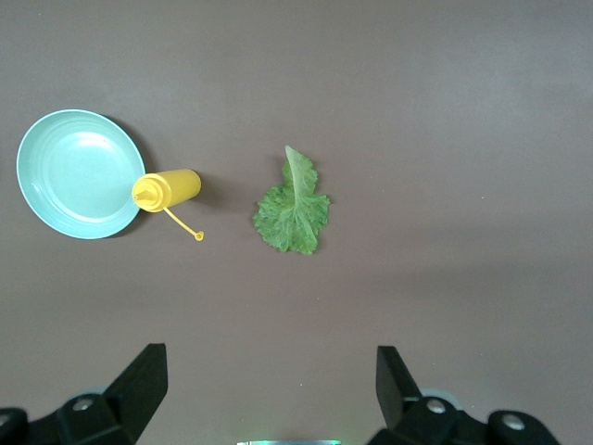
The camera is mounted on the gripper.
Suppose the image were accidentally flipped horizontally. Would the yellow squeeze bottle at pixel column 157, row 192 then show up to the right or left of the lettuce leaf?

Right.

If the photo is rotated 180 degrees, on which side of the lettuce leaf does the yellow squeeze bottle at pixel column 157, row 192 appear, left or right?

Right.

